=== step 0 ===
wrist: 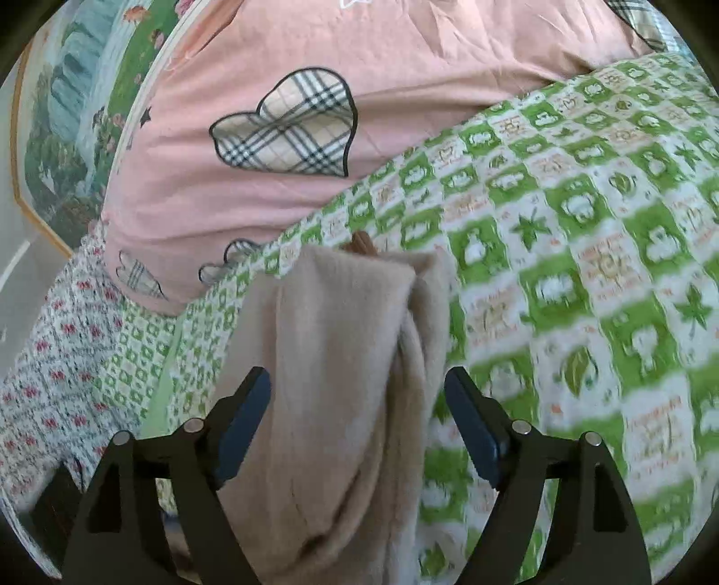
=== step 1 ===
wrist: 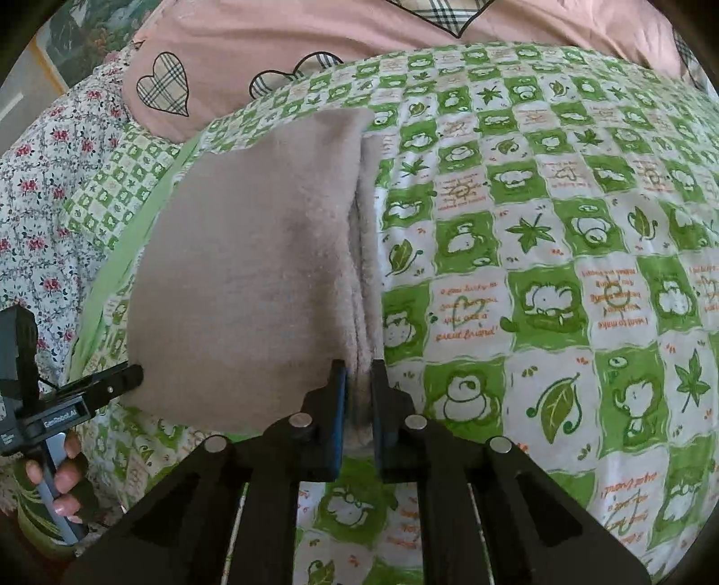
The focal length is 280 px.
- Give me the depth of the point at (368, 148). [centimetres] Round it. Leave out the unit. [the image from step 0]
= 32
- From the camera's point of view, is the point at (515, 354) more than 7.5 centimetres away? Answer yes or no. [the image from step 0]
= Yes
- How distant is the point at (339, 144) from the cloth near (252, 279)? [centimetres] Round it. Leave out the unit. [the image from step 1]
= 12
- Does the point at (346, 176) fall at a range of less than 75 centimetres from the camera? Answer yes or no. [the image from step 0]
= Yes
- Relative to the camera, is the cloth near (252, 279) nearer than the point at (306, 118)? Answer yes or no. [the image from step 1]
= Yes
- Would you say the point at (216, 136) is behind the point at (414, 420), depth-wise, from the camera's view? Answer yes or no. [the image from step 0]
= Yes
